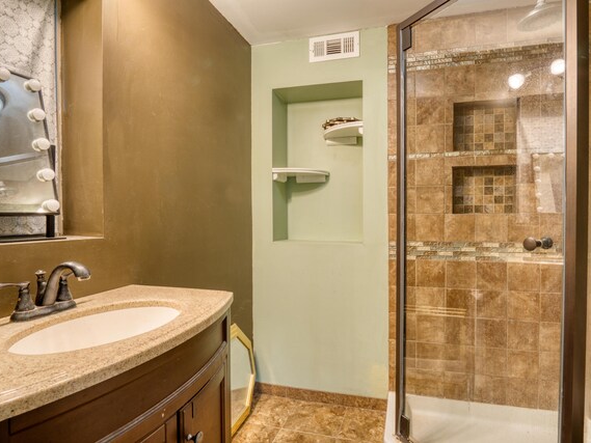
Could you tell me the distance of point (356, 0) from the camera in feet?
5.73

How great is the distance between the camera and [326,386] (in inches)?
83.0

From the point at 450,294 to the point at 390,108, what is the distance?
1120 millimetres

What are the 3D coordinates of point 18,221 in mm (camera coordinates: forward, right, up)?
(1112, -882, 0)

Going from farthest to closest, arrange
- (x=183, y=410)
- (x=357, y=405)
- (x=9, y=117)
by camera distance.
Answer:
1. (x=357, y=405)
2. (x=9, y=117)
3. (x=183, y=410)

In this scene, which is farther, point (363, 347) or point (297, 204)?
point (297, 204)

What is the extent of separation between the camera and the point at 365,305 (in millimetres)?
2037

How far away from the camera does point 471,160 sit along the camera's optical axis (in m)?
1.81

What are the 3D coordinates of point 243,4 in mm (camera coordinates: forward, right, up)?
(1791, -271, 1144)

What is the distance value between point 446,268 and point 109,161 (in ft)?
5.56

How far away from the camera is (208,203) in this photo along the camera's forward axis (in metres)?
1.75

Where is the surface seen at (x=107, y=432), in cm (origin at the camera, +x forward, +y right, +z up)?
(64, -35, -39)

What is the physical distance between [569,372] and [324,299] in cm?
130

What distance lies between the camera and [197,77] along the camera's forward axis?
66.0 inches

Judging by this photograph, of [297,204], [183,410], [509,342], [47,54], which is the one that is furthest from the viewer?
[297,204]

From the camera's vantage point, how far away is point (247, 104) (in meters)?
2.17

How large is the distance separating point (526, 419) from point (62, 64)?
2.55m

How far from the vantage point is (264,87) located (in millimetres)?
2185

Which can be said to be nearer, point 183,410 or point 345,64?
point 183,410

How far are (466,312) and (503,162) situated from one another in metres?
0.84

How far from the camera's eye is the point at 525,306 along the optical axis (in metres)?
1.69

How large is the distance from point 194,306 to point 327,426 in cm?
134

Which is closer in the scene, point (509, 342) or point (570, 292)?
point (570, 292)
